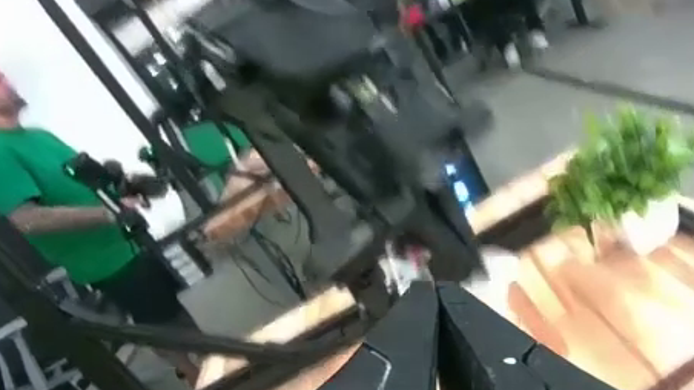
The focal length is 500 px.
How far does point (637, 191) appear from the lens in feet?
1.574

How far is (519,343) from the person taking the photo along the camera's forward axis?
0.070 metres

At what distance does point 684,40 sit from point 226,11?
372.3 cm

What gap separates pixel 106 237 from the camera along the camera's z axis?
1892 millimetres

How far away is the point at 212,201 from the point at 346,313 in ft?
4.369

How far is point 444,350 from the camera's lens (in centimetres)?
8.6

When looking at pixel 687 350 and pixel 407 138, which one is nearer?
pixel 407 138

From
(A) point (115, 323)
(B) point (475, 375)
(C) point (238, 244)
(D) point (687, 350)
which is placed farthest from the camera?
(C) point (238, 244)

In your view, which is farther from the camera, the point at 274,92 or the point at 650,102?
the point at 650,102

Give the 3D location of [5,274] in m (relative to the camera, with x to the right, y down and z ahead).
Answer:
(-0.407, 0.096, 0.626)

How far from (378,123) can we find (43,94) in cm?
344.5

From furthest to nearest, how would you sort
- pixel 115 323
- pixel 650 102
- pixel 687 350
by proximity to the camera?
pixel 650 102, pixel 115 323, pixel 687 350

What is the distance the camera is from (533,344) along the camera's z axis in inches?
2.74

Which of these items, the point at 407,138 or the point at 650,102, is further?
the point at 650,102

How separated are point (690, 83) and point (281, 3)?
120.66 inches

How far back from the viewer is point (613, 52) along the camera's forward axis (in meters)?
3.573

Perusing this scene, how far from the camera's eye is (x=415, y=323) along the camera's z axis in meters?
0.080

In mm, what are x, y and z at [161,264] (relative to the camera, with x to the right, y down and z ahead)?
(-703, 271, 1956)

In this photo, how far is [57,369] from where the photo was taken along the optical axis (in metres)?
2.248

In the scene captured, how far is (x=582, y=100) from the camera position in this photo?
309.9 centimetres

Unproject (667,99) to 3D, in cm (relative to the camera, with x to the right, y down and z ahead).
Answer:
(177.6, -53.6, 261.0)

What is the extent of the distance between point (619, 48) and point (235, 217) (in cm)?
320.9

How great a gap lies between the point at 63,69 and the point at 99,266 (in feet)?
5.941
